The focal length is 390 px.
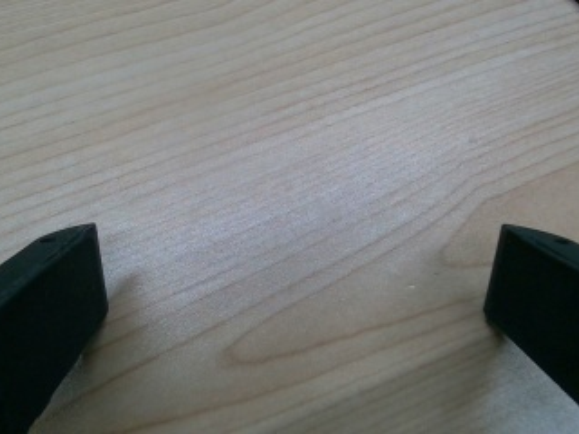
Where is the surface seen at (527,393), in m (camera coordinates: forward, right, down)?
(0.094, 0.054, 0.040)

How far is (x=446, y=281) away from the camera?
0.104 m

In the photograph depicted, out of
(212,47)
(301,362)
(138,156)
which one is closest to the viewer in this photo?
(301,362)

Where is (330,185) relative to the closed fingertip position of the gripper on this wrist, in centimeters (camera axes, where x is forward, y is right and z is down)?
(0.0, 1.2, -1.7)

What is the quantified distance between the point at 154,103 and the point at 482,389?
0.119 metres

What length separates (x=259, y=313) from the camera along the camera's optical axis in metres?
0.096

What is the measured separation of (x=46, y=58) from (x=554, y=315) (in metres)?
0.158

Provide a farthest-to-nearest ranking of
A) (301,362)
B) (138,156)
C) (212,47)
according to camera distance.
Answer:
1. (212,47)
2. (138,156)
3. (301,362)

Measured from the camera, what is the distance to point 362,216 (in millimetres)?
110

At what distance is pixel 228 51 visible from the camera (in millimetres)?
135

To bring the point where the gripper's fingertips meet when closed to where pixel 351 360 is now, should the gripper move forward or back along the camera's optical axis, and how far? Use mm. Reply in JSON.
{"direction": "back", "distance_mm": 21}

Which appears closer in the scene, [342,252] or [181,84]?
[342,252]

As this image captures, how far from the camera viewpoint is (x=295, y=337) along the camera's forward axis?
9.4 centimetres

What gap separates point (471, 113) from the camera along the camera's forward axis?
0.130 metres

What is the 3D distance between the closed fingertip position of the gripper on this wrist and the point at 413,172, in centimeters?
4.2

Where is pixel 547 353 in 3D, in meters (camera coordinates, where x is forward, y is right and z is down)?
(0.075, 0.046, 0.025)

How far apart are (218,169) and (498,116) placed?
0.296ft

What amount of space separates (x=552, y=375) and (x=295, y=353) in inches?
1.94

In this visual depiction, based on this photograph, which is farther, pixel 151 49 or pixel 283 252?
pixel 151 49

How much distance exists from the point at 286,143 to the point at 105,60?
0.070 m

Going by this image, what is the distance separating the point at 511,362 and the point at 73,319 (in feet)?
0.320

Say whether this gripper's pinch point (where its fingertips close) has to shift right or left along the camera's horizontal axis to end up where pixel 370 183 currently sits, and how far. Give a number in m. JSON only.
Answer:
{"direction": "right", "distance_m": 0.023}

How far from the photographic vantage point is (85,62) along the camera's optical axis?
12.8 cm

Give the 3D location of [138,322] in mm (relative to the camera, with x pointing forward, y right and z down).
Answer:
(93, -37, 26)

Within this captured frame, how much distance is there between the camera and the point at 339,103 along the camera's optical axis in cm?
12.8

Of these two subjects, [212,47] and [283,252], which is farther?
[212,47]

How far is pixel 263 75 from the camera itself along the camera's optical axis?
0.131 metres
